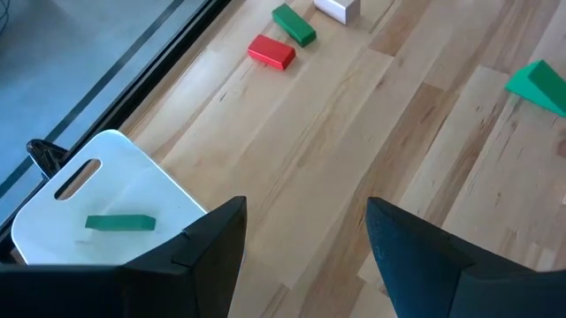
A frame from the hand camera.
do i go right to grab the plain wood block @ (342,14)?
A. No
B. Yes
B
What's the left-right, up-down, front-back correction to get the jaws on the red block @ (268,49)?
A. 0.034 m to the left, 0.066 m up, 0.318 m forward
B. 0.034 m to the left, 0.066 m down, 0.318 m forward
C. 0.034 m to the right, 0.066 m up, 0.318 m forward
D. 0.034 m to the right, 0.066 m down, 0.318 m forward
A
To aim straight at the green block @ (287,18), how far up or down in the gripper frame should the gripper travel?
A. 0.107 m up
B. 0.107 m down
A
what depth is the green block @ (287,18) at
A. 0.149 m
B. 0.244 m
C. 0.401 m
D. 0.091 m
C
How much do the fingers need to go left or right to get in line with the green block @ (287,18)?
0.007 m to the left
With 0.1 m more along my pointing direction, would I still be short of the plain wood block @ (342,14)?
A. No
B. Yes
B
